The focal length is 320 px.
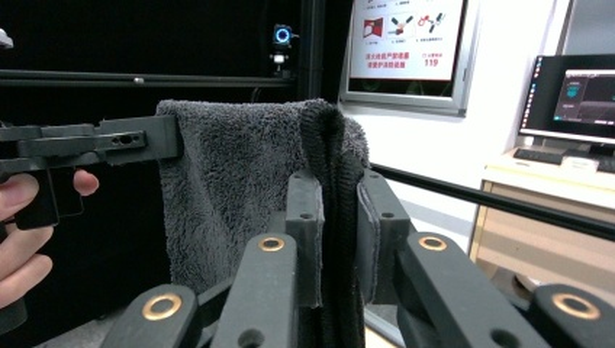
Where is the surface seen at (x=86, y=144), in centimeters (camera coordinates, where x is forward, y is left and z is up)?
(16.0, 11.3, 1.5)

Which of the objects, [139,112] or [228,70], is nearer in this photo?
[139,112]

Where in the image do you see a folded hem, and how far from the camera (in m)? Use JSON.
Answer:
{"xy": [329, 174], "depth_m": 0.093}

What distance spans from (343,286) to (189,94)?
123.2 cm

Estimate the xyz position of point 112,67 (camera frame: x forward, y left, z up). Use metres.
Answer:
(0.977, 0.607, 0.332)

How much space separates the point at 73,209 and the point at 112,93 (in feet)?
3.195

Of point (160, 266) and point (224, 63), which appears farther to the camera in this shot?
point (160, 266)

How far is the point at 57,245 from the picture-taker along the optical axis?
1058 millimetres

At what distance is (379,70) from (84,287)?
4.925ft

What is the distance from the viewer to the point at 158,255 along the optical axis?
133.2 cm

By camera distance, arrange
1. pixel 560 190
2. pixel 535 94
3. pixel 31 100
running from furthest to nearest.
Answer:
1. pixel 535 94
2. pixel 560 190
3. pixel 31 100

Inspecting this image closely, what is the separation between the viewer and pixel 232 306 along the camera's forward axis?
5.1 cm

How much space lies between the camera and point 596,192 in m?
1.004

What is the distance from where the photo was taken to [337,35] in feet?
4.439

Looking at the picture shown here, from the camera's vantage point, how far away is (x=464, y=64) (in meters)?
1.203

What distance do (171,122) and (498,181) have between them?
1307 millimetres

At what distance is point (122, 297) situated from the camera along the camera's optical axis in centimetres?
127.8

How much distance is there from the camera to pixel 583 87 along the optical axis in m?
1.304
